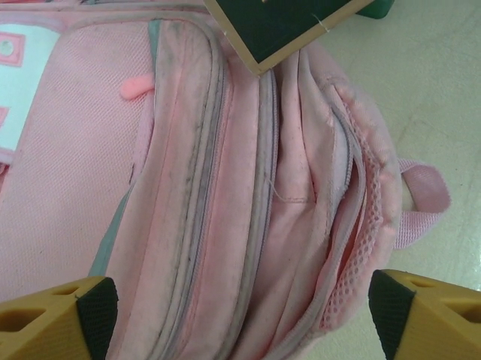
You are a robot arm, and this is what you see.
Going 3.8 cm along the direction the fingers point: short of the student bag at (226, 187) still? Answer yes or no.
Yes
